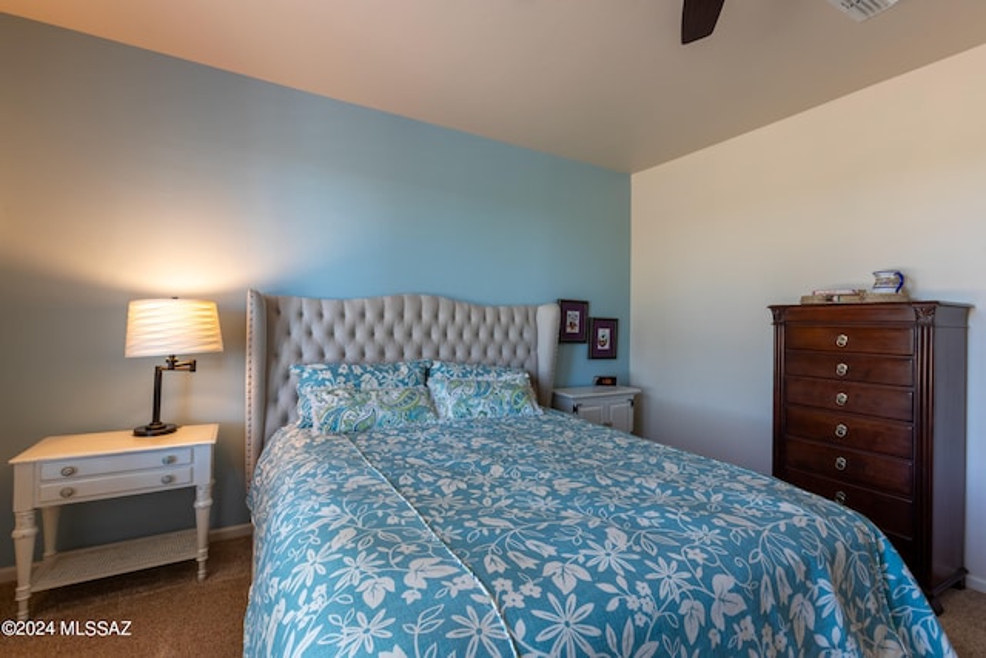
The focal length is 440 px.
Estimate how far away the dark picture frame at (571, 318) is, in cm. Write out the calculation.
Edges: (573, 299), (573, 343)
True size ≈ 36.6 cm
Size in the image = 343 − 299 = 44 px
Depth = focal length × true size / size in the image = 440 × 36.6 / 44 = 366.0 cm
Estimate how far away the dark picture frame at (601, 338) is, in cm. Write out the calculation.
Edges: (603, 317), (603, 359)
True size ≈ 37.3 cm
Size in the image = 359 − 317 = 42 px
Depth = focal length × true size / size in the image = 440 × 37.3 / 42 = 390.8 cm
